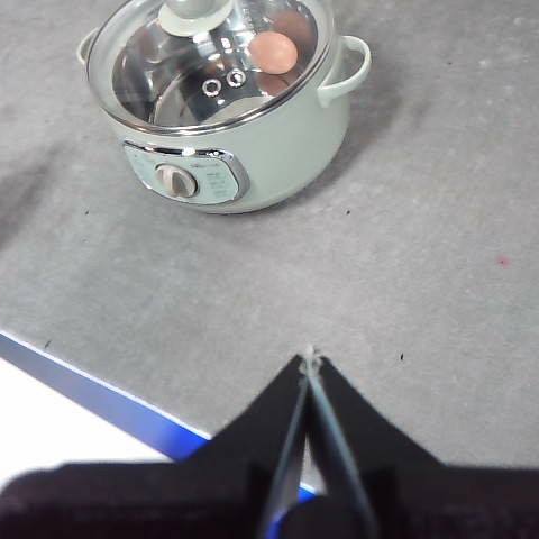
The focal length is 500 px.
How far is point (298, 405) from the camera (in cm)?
10.5
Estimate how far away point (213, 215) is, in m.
0.55
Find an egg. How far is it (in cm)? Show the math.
Position in the image: (274, 53)
Edge pixels: (249, 52), (297, 52)
Span in the image = 297 - 249 = 48 px
Real span ~ 5.4 cm
Depth = focal length * real span / span in the image = 500 * 5.4 / 48 = 56.2 cm
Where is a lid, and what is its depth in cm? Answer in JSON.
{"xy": [191, 78], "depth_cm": 54.6}
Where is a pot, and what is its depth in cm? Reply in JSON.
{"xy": [221, 94], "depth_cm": 56.7}
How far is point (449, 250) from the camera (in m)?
0.48
